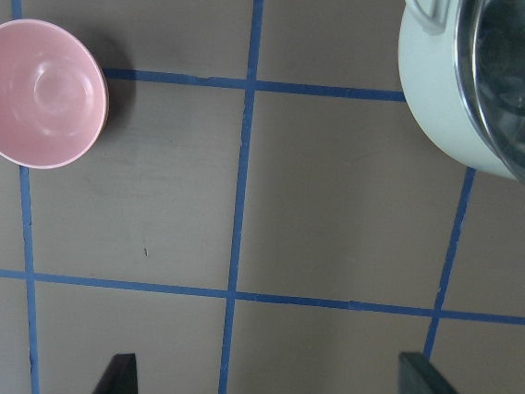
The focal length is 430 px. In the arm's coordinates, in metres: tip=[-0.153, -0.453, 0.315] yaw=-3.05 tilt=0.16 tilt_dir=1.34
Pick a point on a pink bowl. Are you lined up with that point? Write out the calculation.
Pink bowl: at (37, 92)
Spot straight below the gripper: (258, 187)
Gap right in the picture: about -0.226 m
Gap up in the picture: about 0.102 m
Picture right, in the arm's axes = (cos(yaw), sin(yaw)) = (cos(-3.05), sin(-3.05)) = (-0.996, -0.091)
Picture up, in the arm's axes = (-sin(yaw), cos(yaw)) = (0.091, -0.996)
Move = gap right * picture right + gap up * picture up = -0.226 * (-0.996, -0.091) + 0.102 * (0.091, -0.996) = (0.234, -0.081) m
Goal = tip + move = (-0.153, -0.453) + (0.234, -0.081) = (0.081, -0.534) m
Length of the move = sqrt(0.234^2 + (-0.081)^2) = 0.248 m
Lined up (within 0.02 m)? 0.248 >= 0.02, so no
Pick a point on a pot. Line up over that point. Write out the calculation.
Pot: at (462, 32)
Spot straight below the gripper: (258, 187)
Gap right in the picture: about 0.141 m
Gap up in the picture: about 0.140 m
Picture right, in the arm's axes = (cos(yaw), sin(yaw)) = (cos(-3.05), sin(-3.05)) = (-0.996, -0.091)
Picture up, in the arm's axes = (-sin(yaw), cos(yaw)) = (0.091, -0.996)
Move = gap right * picture right + gap up * picture up = 0.141 * (-0.996, -0.091) + 0.140 * (0.091, -0.996) = (-0.128, -0.152) m
Goal = tip + move = (-0.153, -0.453) + (-0.128, -0.152) = (-0.281, -0.605) m
Length of the move = sqrt((-0.128)^2 + (-0.152)^2) = 0.199 m
Lined up before moving (within 0.02 m)? 0.199 >= 0.02, so no
